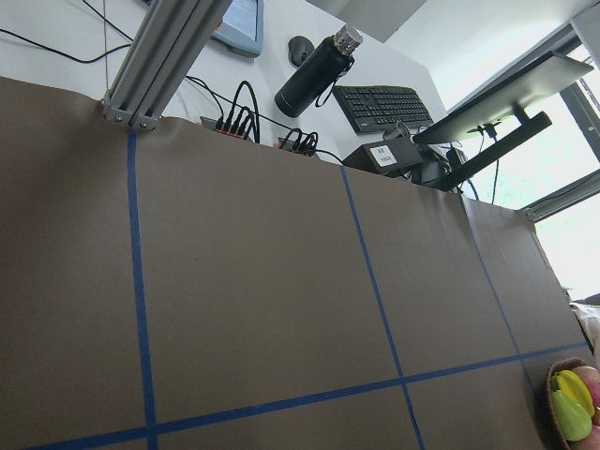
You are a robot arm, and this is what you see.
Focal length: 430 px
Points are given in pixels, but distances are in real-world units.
distance pixel (x=331, y=251) to pixel (x=120, y=249): 13.1 in
sensor-to-pixel (x=7, y=295) distance: 15.9 in
greater camera distance (pixel (x=570, y=190), pixel (x=59, y=385)): pixel (x=570, y=190)
farther item, pixel (x=331, y=251) vs pixel (x=120, y=249): pixel (x=331, y=251)
